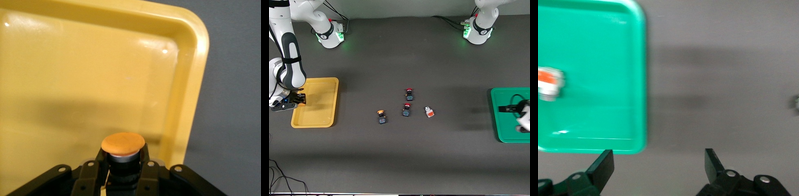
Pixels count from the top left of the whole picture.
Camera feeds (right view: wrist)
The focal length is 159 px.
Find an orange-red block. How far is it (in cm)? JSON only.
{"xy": [548, 83], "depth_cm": 29.9}
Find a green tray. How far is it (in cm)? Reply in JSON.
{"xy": [599, 48], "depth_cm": 30.1}
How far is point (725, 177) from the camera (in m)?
0.10
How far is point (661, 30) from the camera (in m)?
0.29
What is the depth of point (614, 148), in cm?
38.5
